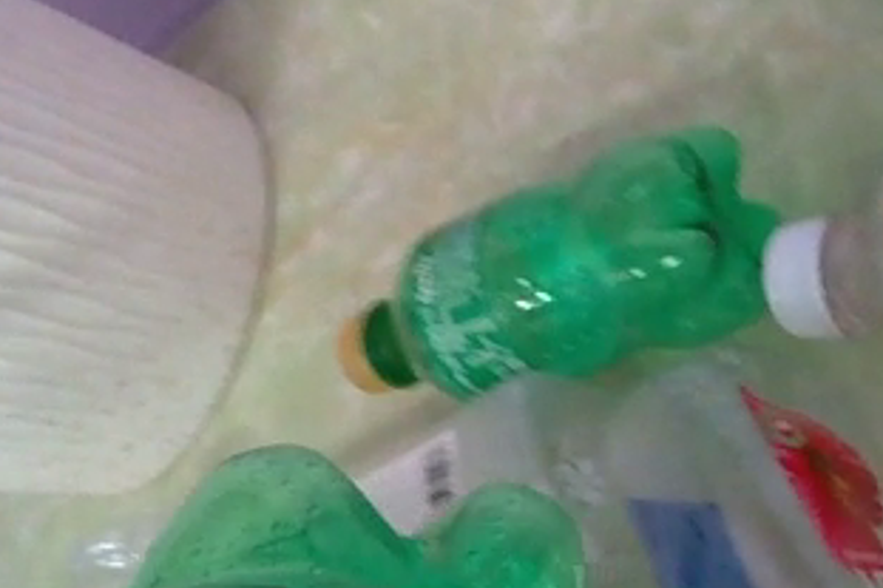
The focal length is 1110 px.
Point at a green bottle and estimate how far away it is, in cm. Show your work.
Position in the image: (563, 279)
Edge pixels: (532, 187), (582, 377)
Apparent span = √((582 − 532)² + (377 − 187)²) = 196 px
Real span ≈ 5.7 cm
Depth = focal length × real span / apparent span = 1110 × 5.7 / 196 = 32.3 cm
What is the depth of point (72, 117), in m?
0.454
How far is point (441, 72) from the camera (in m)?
0.462
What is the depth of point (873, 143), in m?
0.315
